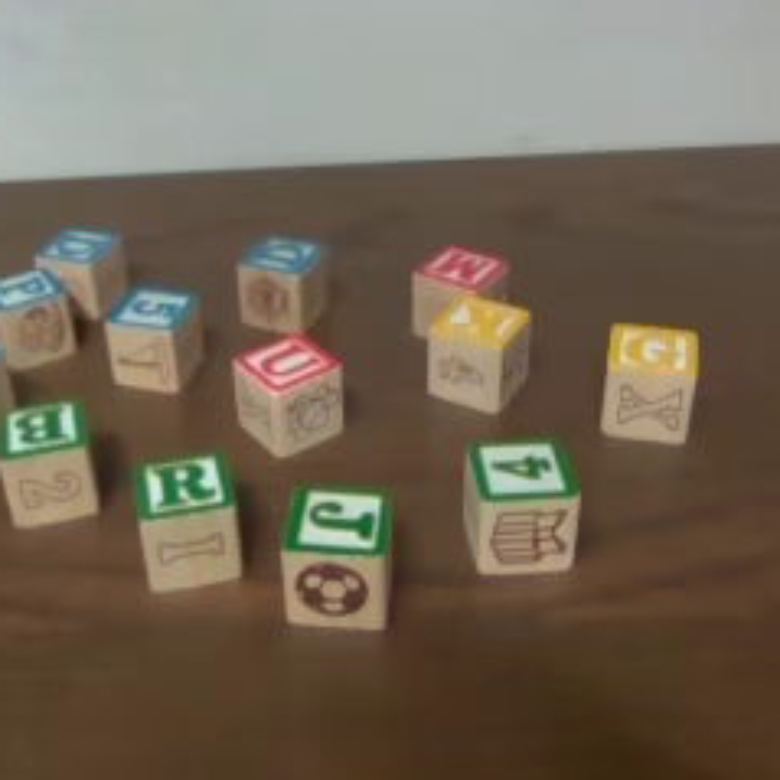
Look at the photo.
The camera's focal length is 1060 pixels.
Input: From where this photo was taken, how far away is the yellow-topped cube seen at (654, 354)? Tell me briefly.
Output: In camera coordinates, the yellow-topped cube seen at (654, 354) has a depth of 37.8 centimetres.
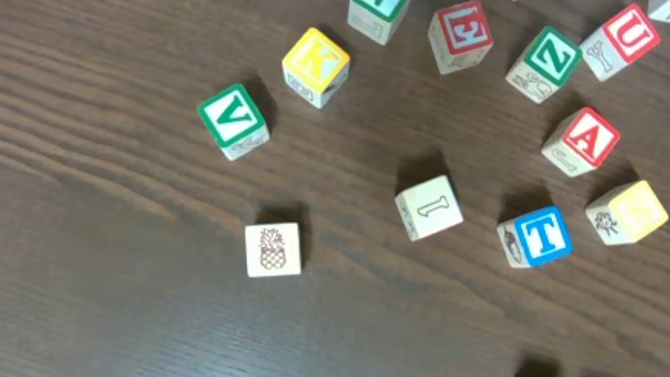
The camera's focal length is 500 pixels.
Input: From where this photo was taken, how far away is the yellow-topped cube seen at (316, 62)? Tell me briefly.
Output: In camera coordinates, the yellow-topped cube seen at (316, 62) has a depth of 29.6 centimetres.
